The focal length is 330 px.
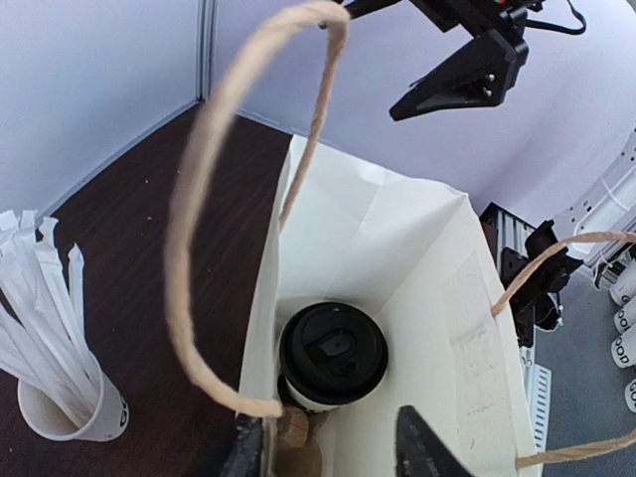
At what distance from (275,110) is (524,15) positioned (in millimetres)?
619

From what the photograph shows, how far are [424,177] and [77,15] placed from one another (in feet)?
2.309

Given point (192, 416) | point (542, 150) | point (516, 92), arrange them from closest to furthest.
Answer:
point (192, 416), point (516, 92), point (542, 150)

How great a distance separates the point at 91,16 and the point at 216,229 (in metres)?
0.403

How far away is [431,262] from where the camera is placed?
22.3 centimetres

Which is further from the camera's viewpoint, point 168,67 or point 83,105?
point 168,67

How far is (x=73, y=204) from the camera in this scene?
1.429 feet

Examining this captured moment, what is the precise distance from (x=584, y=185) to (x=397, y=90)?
429 mm

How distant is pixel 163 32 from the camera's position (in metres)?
0.497

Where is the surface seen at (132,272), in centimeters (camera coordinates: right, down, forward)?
(-25.8, 3.2, 39.4)

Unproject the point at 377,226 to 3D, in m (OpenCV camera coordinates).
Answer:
(0.033, -0.015, 0.215)

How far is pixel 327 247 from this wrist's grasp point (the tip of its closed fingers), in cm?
14.5

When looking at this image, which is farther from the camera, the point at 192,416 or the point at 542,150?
the point at 542,150

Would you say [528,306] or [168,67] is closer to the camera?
[528,306]

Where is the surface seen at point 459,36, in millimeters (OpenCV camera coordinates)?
(222, -355, 452)

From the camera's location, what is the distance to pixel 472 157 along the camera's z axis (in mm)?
600

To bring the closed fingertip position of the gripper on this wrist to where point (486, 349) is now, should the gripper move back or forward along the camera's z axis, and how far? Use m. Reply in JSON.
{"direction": "forward", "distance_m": 0.063}

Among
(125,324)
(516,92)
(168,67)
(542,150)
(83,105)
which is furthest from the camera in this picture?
(168,67)

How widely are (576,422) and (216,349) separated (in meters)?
0.546

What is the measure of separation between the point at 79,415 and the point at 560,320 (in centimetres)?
69.3

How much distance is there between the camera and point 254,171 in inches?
22.17

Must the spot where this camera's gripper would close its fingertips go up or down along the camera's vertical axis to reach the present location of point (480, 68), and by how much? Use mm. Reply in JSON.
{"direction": "up", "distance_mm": 147}

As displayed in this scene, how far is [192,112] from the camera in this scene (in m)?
0.645

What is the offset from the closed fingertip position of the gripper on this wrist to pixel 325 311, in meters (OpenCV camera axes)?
(-0.002, -0.006, 0.152)

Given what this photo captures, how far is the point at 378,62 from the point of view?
1.765 ft

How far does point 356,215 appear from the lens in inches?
8.25

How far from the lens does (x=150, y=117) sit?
0.595m
